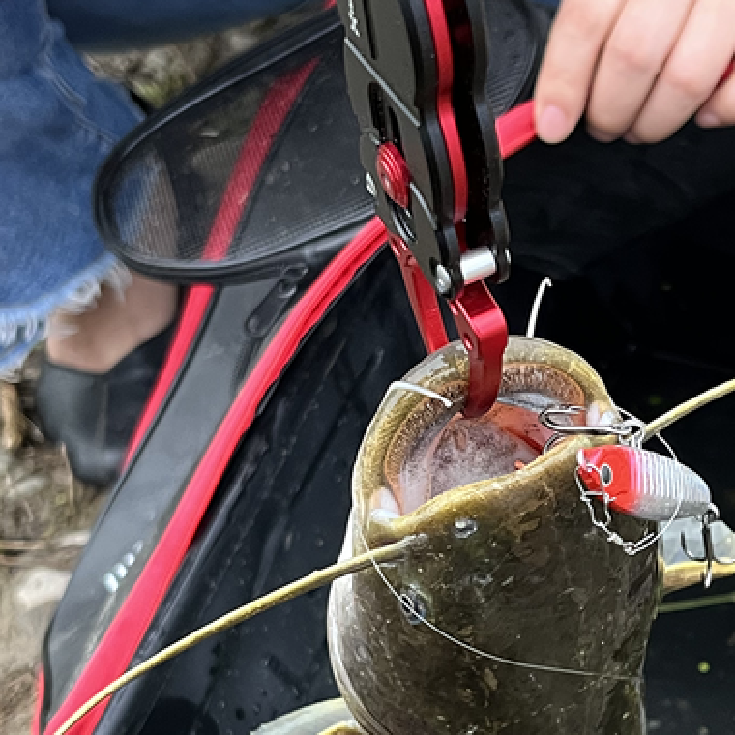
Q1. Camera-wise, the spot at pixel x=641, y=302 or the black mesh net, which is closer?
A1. It's the black mesh net.

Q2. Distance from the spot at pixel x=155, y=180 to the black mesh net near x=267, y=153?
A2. About 4.4cm apart.

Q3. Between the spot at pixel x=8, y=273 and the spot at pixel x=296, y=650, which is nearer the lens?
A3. I'd say the spot at pixel x=296, y=650.

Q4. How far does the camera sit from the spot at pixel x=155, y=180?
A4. 70.6cm from the camera.

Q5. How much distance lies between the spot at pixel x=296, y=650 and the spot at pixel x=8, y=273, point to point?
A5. 24.0cm or so.

